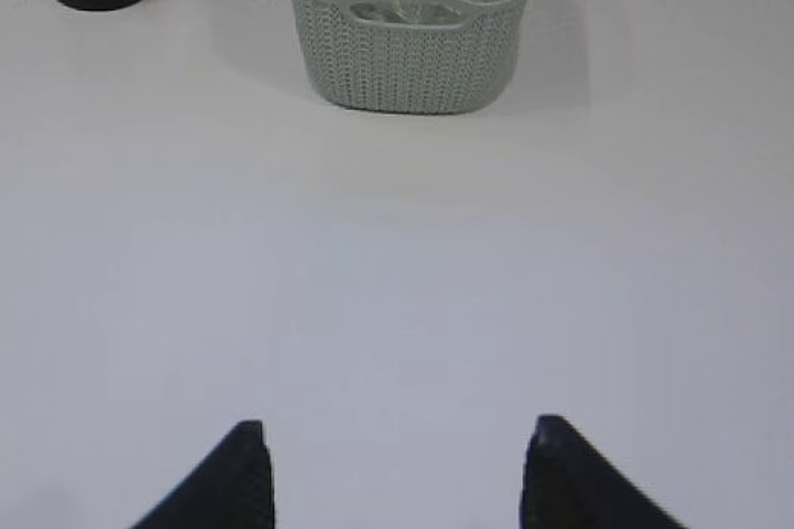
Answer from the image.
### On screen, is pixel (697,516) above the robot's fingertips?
No.

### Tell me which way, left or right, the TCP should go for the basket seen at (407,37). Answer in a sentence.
For alignment with the basket seen at (407,37), the direction of travel is right.

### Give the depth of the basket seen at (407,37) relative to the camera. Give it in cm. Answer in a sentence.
The camera is separated from the basket seen at (407,37) by 44.6 cm.

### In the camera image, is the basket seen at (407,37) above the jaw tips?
Yes.

